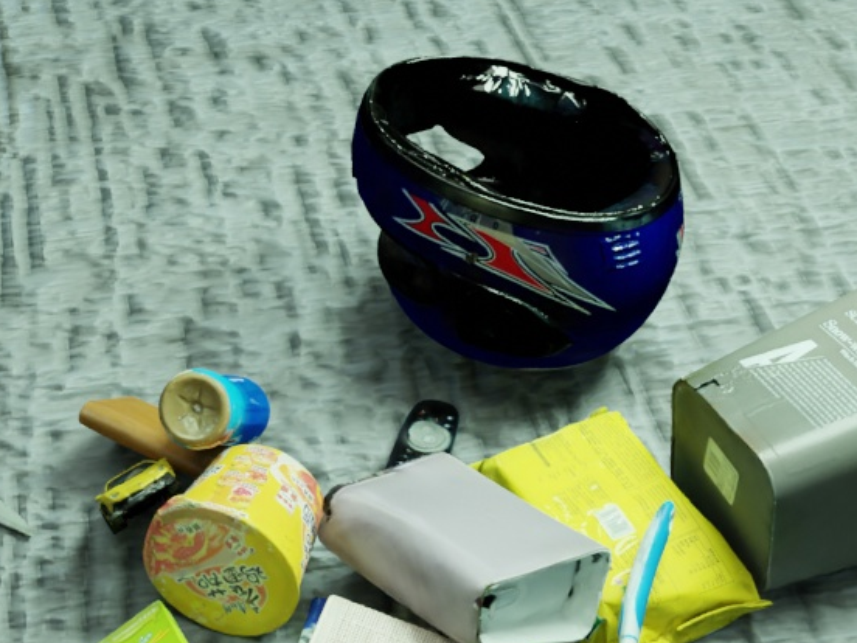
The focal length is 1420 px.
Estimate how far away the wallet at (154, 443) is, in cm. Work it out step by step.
Endpoints: (88, 401), (210, 462)
Physical size ≈ 12.4 cm
Size in the image = √((210 - 88)² + (462 - 401)²) = 136 px
Depth = focal length × physical size / size in the image = 1420 × 12.4 / 136 = 129.5 cm
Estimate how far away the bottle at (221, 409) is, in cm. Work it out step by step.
Endpoints: (158, 409), (270, 409)
Physical size ≈ 9.8 cm
Size in the image = 270 - 158 = 112 px
Depth = focal length × physical size / size in the image = 1420 × 9.8 / 112 = 124.3 cm
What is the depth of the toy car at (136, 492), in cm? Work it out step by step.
Endpoints: (101, 515), (171, 465)
Physical size ≈ 7.4 cm
Size in the image = √((171 - 101)² + (515 - 465)²) = 86 px
Depth = focal length × physical size / size in the image = 1420 × 7.4 / 86 = 122.2 cm
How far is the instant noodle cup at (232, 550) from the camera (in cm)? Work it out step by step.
Endpoints: (235, 445), (236, 636)
Physical size ≈ 15.9 cm
Size in the image = √((236 - 235)² + (636 - 445)²) = 191 px
Depth = focal length × physical size / size in the image = 1420 × 15.9 / 191 = 118.2 cm
